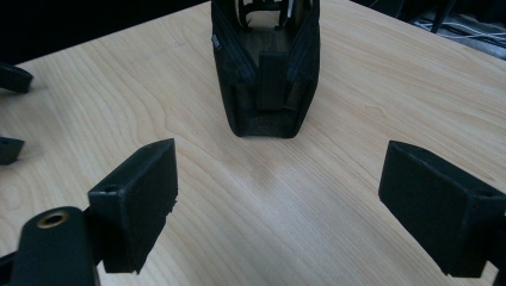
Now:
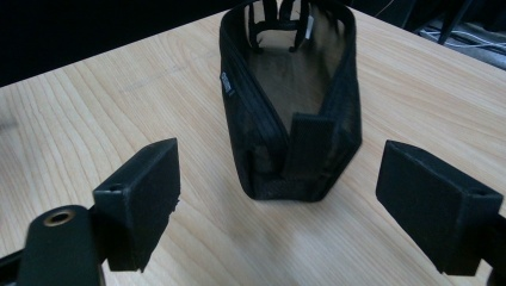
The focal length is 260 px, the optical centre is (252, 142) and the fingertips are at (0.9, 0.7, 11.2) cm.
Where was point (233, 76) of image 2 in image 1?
[220, 35]
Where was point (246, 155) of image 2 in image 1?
[230, 89]
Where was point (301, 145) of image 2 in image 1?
[266, 75]
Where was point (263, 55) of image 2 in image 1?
[251, 33]
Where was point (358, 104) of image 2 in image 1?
[316, 54]
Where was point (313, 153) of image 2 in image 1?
[276, 83]
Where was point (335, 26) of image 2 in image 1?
[308, 1]
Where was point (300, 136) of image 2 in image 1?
[264, 67]
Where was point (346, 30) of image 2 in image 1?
[313, 2]
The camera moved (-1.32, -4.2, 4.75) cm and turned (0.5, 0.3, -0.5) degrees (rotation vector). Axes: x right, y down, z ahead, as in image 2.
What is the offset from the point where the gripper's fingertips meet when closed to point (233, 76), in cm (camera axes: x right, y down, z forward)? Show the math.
Match in image 1: (220, 35)
Lens distortion: small
With the camera's turn undone = (220, 35) rotated by (-0.5, -0.3, 0.5) degrees = (220, 37)
Disparity in y = 37 - 76 = -39 px
Pixels from centre = 37 - 142 = -105 px
Depth = (focal length * move down - pixels from centre * move ahead) / disparity = (260 * (-4.2) - (-105) * 4.75) / (-39) = (-1092 - (-498.75)) / (-39) = -593.25 / (-39) = 15.2 cm
Right of the camera = (x - centre x) * depth / focal length = (233 - 252) * 15.2 / 260 = -1.1 cm
Down from the camera = (y - centre y) * depth / focal length = (76 - 142) * 15.2 / 260 = -3.9 cm
From the fingertips = (right, down, depth) - fingertips = (-1.1, -3.9, 15.2) - (0.9, 0.7, 11.2) = (-2.0, -4.6, 4.0) cm
Would the fingertips close on that exact spot? no
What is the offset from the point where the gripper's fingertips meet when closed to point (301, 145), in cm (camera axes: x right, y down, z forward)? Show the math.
Match in image 1: (266, 75)
Lens distortion: small
With the camera's turn undone = (266, 75) rotated by (-0.5, -0.3, 0.5) degrees = (265, 78)
Disparity in y = 78 - 145 = -67 px
Pixels from centre = 78 - 142 = -64 px
Depth = (focal length * move down - pixels from centre * move ahead) / disparity = (260 * (-4.2) - (-64) * 4.75) / (-67) = (-1092 - (-304)) / (-67) = -788 / (-67) = 11.8 cm
Right of the camera = (x - centre x) * depth / focal length = (301 - 252) * 11.8 / 260 = 2.2 cm
Down from the camera = (y - centre y) * depth / focal length = (145 - 142) * 11.8 / 260 = 0.1 cm
From the fingertips = (right, down, depth) - fingertips = (2.2, 0.1, 11.8) - (0.9, 0.7, 11.2) = (1.3, -0.6, 0.6) cm
Would the fingertips close on that exact spot? maybe
